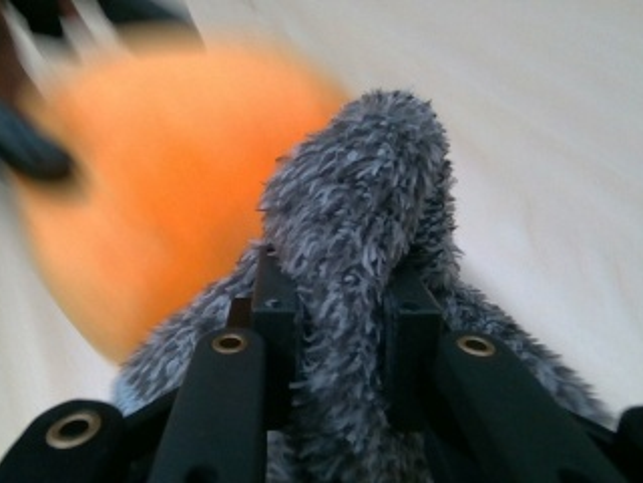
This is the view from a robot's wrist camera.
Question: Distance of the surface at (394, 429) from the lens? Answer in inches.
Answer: Around 3.0 in.

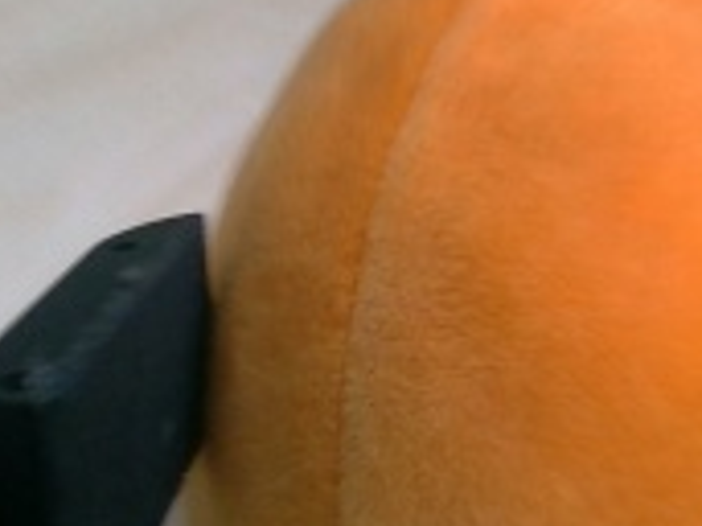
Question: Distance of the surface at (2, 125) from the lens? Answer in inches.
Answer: Around 7.6 in.

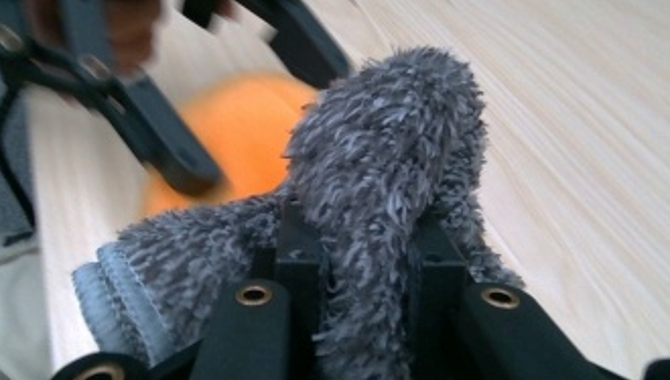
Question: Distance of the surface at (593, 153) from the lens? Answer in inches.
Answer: Around 11.7 in.

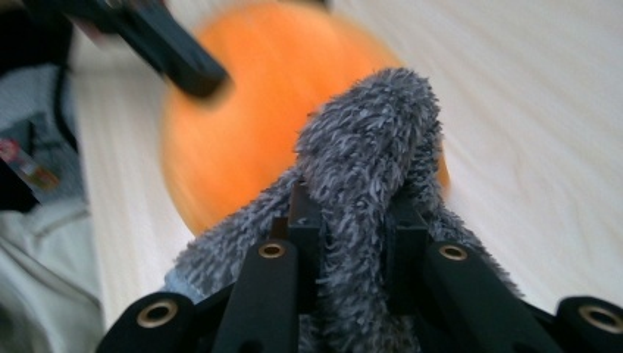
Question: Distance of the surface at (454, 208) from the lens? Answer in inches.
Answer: Around 7.2 in.

